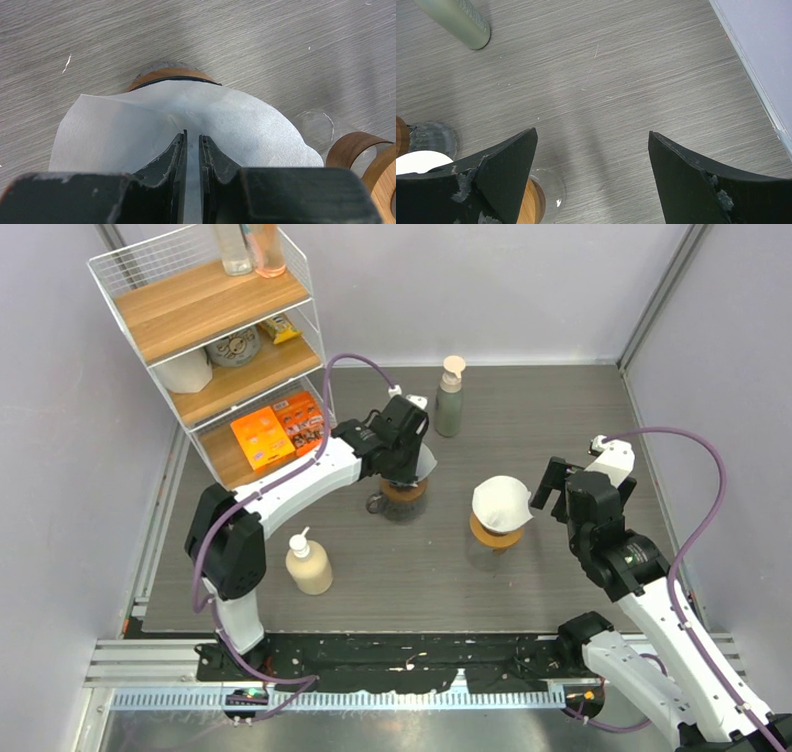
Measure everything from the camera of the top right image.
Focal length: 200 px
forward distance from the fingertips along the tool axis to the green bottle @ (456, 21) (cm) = 25
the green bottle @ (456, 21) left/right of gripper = left
